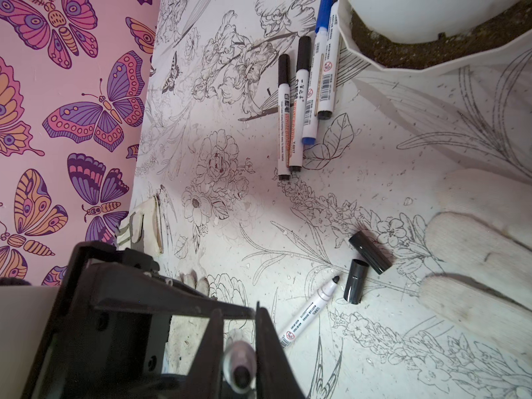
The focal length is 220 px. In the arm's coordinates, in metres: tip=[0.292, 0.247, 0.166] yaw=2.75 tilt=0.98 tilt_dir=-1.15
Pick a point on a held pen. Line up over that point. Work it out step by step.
Held pen: at (240, 362)
Where the gripper would land: (358, 274)
Error right in the picture ≈ 0.013 m (as if seen from straight overhead; perspective puts the point's pixel left of the landing spot)
Error up in the picture ≈ -0.005 m
Picture right, in the arm's axes = (cos(yaw), sin(yaw)) = (cos(2.75), sin(2.75)) = (-0.924, 0.382)
Picture up, in the arm's axes = (-sin(yaw), cos(yaw)) = (-0.382, -0.924)
Move = error right * picture right + error up * picture up = 0.013 * (-0.924, 0.382) + (-0.005) * (-0.382, -0.924) = (-0.010, 0.010) m
Target = tip + move = (0.292, 0.247) + (-0.010, 0.010) = (0.282, 0.257) m
Distance to move = sqrt((-0.010)^2 + 0.010^2) = 0.014 m
Lined up to begin with (within 0.02 m)? 0.014 < 0.02, so yes
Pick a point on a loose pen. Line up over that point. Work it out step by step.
Loose pen: at (306, 313)
Where the gripper would land: (358, 274)
Error right in the picture ≈ -0.051 m
Error up in the picture ≈ -0.041 m
Picture right, in the arm's axes = (cos(yaw), sin(yaw)) = (cos(2.75), sin(2.75)) = (-0.924, 0.382)
Picture up, in the arm's axes = (-sin(yaw), cos(yaw)) = (-0.382, -0.924)
Move = error right * picture right + error up * picture up = -0.051 * (-0.924, 0.382) + (-0.041) * (-0.382, -0.924) = (0.063, 0.018) m
Target = tip + move = (0.292, 0.247) + (0.063, 0.018) = (0.355, 0.265) m
Distance to move = sqrt(0.063^2 + 0.018^2) = 0.066 m
Lined up to begin with (within 0.02 m)? 0.066 >= 0.02, so no
